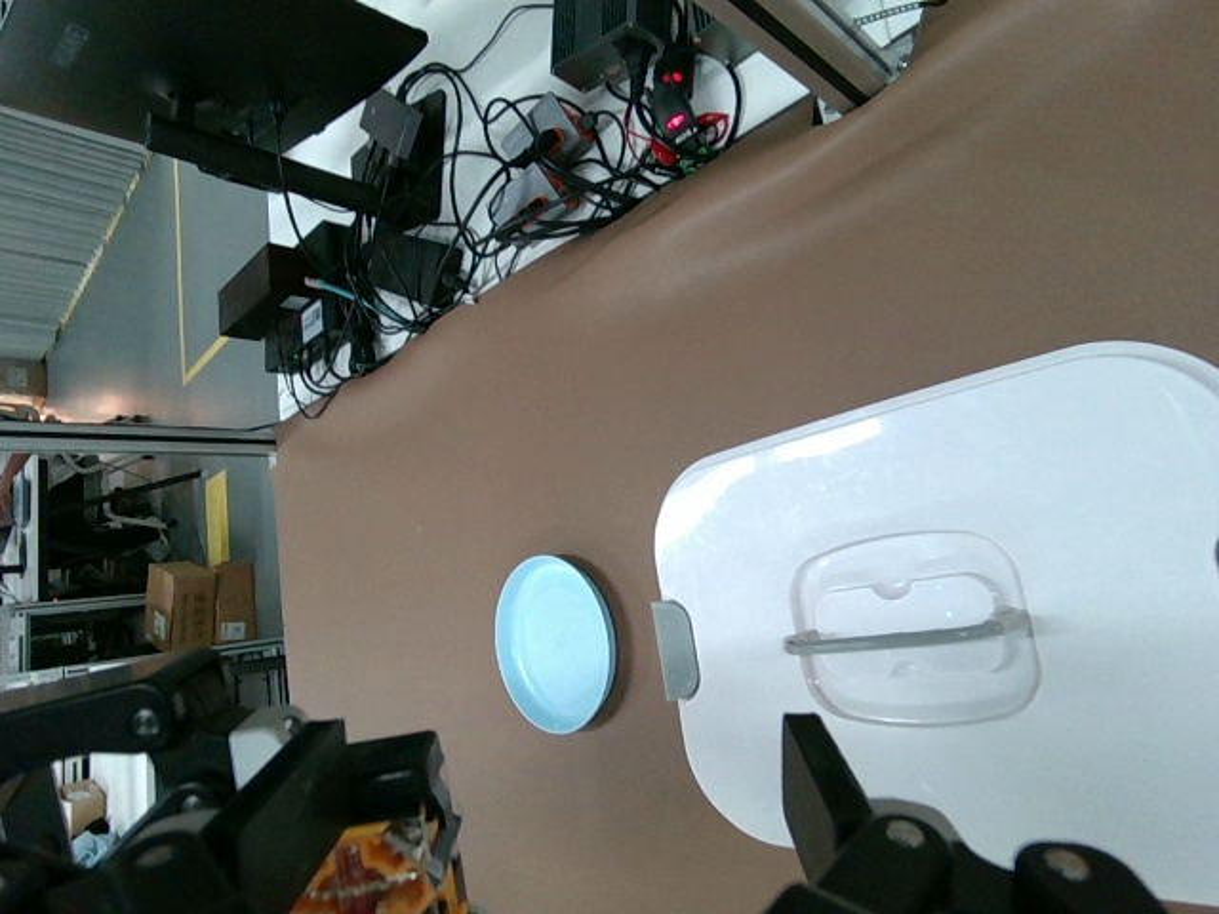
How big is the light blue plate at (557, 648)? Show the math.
Physical size: about 18.0 cm
Edge pixels: (555, 556), (555, 732)
Size in the image = 732 - 556 = 176 px
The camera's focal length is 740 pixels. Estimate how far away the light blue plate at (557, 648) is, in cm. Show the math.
Depth = focal length * physical size / size in the image = 740 * 18.0 / 176 = 75.7 cm
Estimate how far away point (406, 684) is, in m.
0.99
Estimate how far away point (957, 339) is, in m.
0.51
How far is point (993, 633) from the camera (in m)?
0.35
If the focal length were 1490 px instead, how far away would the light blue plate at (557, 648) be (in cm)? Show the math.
Depth = focal length * physical size / size in the image = 1490 * 18.0 / 176 = 152.4 cm
